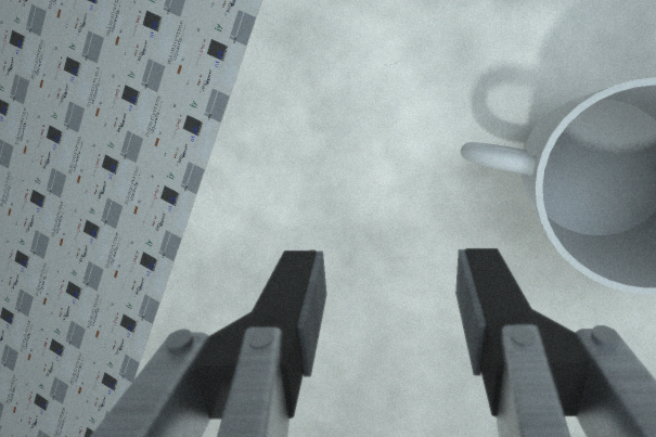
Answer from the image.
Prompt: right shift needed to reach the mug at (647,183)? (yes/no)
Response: Yes

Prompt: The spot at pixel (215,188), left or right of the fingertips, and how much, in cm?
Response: I'd say 14 cm to the left.

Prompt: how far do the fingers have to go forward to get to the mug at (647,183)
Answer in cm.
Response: 14 cm from the fingertips.

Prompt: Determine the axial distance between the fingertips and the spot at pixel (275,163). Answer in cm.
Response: Approx. 21 cm.

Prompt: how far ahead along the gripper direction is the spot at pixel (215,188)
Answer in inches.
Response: 8 in in the pointing direction.

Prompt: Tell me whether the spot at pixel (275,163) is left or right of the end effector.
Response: Left, no doubt.

